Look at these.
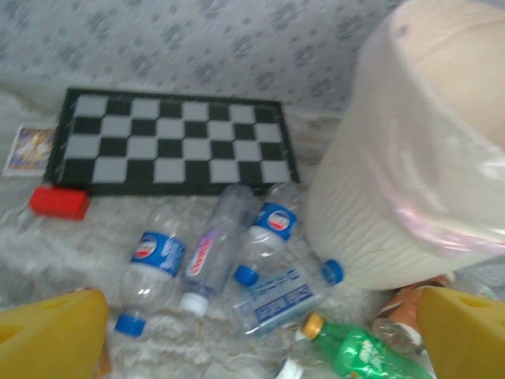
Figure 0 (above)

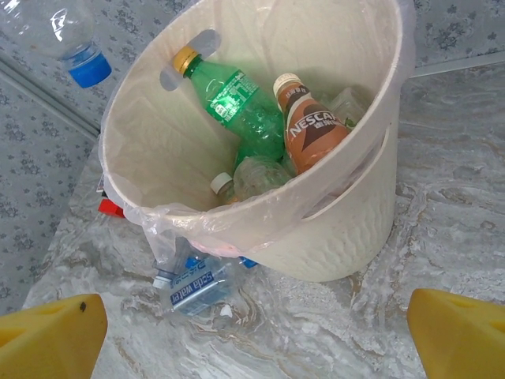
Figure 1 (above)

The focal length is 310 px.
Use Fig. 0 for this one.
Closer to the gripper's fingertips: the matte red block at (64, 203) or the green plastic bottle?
the green plastic bottle

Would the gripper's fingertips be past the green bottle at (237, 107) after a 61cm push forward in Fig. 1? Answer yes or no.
yes

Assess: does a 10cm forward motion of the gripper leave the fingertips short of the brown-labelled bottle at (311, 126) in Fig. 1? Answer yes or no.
yes

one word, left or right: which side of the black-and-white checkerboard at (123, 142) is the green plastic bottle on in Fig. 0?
right

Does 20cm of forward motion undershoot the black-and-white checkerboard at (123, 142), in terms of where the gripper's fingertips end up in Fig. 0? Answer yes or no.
yes

